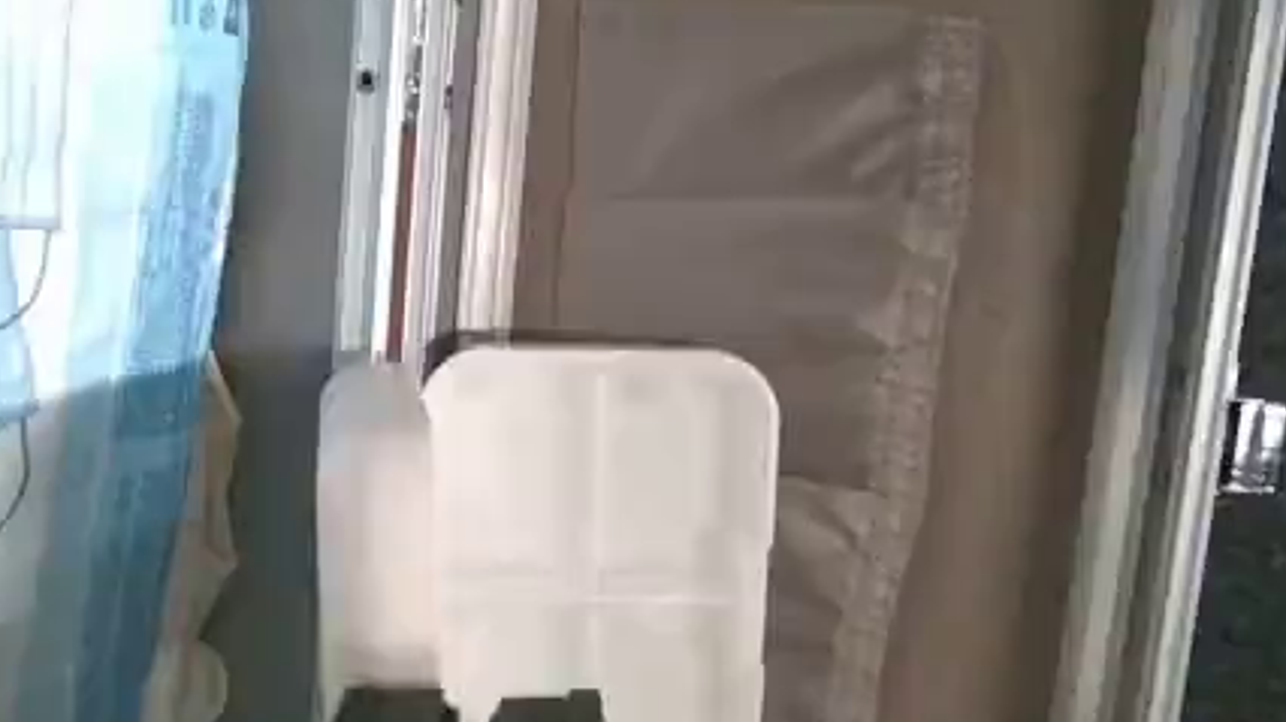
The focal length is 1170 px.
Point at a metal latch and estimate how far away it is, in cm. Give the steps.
Position in the image: (1257, 421)
Edge pixels: (1250, 493), (1260, 400)
Apparent size = √((1260 - 1250)² + (493 - 400)²) = 94 px
Physical size ≈ 1.7 cm
Distance from the camera = focal length · physical size / apparent size = 1170 · 1.7 / 94 = 21.2 cm
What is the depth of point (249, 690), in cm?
25.8
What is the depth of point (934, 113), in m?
0.245
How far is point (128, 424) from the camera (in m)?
0.209
